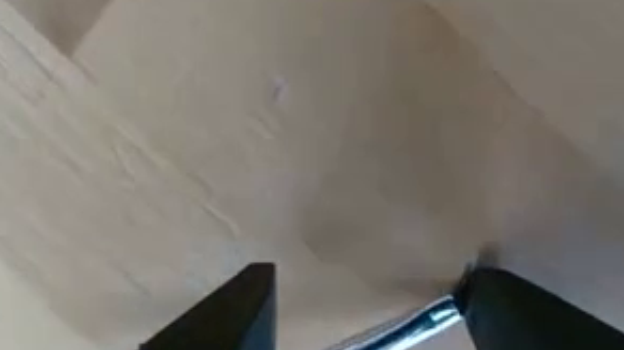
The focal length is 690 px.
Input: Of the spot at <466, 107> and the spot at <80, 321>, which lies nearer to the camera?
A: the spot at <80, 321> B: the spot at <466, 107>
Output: B: the spot at <466, 107>
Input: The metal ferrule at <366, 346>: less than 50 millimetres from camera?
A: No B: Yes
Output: A: No
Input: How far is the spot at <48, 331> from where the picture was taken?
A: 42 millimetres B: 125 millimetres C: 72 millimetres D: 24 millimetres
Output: B: 125 millimetres
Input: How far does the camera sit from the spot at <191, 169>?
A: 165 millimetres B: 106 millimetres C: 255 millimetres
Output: B: 106 millimetres
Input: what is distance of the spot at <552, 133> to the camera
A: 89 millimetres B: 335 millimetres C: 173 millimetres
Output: A: 89 millimetres
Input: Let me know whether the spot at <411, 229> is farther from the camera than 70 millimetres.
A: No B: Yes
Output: B: Yes
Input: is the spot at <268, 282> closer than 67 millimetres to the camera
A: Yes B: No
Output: B: No
